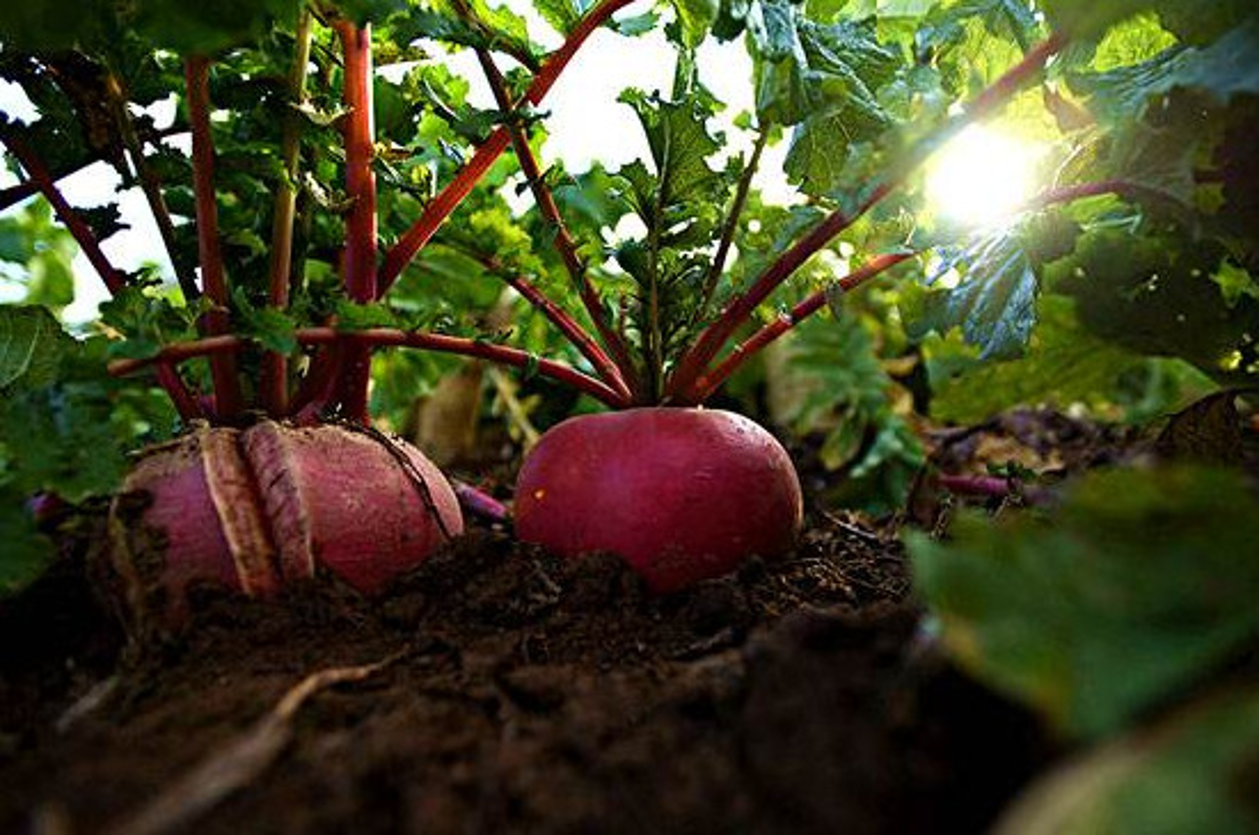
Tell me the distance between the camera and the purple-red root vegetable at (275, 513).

Roughly 337 millimeters.

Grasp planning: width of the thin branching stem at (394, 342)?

Around 5 millimeters, I'd say.

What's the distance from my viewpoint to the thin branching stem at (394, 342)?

It's 356 millimeters away.

